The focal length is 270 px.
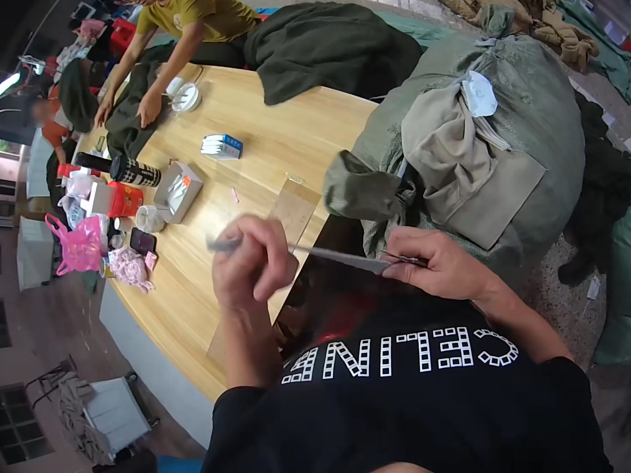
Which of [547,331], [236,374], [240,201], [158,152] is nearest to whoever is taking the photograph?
[547,331]

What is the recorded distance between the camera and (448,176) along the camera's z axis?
361 millimetres

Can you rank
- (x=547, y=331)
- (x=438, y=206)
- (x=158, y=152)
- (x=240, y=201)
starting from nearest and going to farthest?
(x=547, y=331) → (x=438, y=206) → (x=240, y=201) → (x=158, y=152)

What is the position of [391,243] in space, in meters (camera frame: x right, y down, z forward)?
(0.080, 0.007, 0.271)

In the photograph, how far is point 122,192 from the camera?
73.2 cm

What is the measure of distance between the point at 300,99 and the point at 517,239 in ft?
1.987

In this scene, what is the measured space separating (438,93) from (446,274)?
11.11 inches

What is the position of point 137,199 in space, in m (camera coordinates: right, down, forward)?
(-0.662, -0.139, 0.819)

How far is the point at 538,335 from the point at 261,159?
680mm

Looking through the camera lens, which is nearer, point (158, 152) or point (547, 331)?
point (547, 331)

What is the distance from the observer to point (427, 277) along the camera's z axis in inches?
9.41

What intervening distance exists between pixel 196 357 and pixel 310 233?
55.6 cm

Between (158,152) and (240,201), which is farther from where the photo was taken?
(158,152)

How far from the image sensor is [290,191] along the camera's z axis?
63.7cm

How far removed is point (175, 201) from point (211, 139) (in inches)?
10.07

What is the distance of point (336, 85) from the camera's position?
0.625m

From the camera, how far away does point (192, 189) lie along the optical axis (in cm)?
74.4

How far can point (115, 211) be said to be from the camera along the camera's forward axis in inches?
29.28

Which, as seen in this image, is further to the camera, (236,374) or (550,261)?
(550,261)

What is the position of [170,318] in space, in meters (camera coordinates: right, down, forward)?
(-0.490, 0.270, 0.766)

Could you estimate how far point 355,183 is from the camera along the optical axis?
0.906 feet

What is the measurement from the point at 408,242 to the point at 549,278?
4.217ft

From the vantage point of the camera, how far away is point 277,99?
65.4 centimetres
